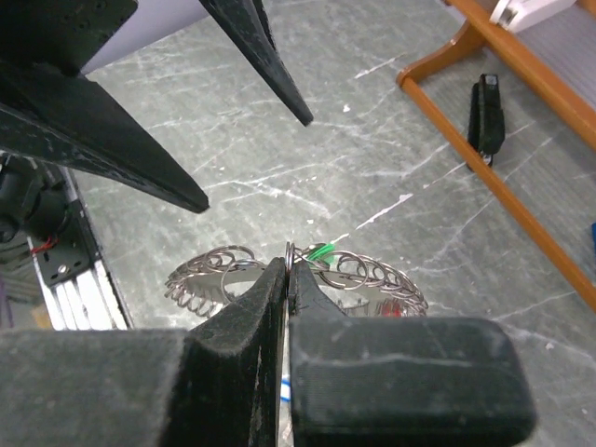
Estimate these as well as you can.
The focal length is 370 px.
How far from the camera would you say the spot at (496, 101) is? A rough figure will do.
Approximately 52 cm.
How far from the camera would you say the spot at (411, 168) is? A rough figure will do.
Approximately 55 cm.
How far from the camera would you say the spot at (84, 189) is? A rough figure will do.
Approximately 58 cm.
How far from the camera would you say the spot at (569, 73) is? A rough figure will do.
Approximately 42 cm.
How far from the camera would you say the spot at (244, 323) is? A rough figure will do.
Approximately 8 cm.
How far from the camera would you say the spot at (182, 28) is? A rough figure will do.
Approximately 69 cm.
